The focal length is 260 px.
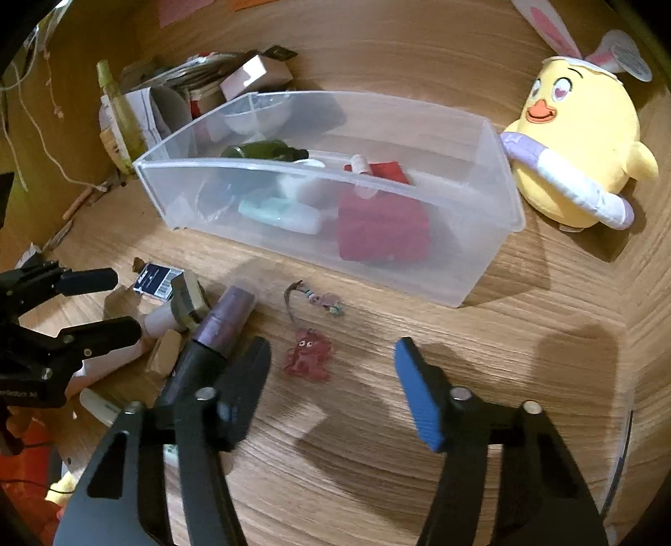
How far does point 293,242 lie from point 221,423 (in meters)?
0.12

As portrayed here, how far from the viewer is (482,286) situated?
15.2 cm

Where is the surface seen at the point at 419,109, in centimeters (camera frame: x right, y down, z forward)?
(7.9, -15.1, 18.7)

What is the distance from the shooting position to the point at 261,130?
26.6 centimetres

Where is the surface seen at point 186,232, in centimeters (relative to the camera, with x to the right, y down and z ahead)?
(-13.1, -4.2, 20.6)

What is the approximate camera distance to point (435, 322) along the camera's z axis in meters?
0.14

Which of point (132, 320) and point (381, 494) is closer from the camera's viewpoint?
point (381, 494)

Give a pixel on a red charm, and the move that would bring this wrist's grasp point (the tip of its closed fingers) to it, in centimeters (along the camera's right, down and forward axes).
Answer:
(308,357), offset (-1.3, 0.5, 0.4)

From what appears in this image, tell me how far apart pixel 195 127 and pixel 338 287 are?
0.20m

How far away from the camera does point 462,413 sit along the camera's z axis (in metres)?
0.06

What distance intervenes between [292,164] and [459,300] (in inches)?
4.62

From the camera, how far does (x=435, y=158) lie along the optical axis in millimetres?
219

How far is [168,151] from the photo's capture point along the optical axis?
0.17 metres

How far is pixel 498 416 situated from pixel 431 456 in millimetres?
55

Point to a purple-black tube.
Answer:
[214,336]

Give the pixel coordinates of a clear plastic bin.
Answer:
[319,252]

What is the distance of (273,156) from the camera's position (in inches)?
7.56

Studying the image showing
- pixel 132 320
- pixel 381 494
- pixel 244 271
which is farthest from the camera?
pixel 244 271

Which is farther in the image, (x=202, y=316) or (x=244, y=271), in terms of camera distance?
(x=244, y=271)

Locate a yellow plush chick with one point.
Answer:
(579, 147)

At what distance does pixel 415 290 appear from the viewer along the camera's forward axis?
0.486ft
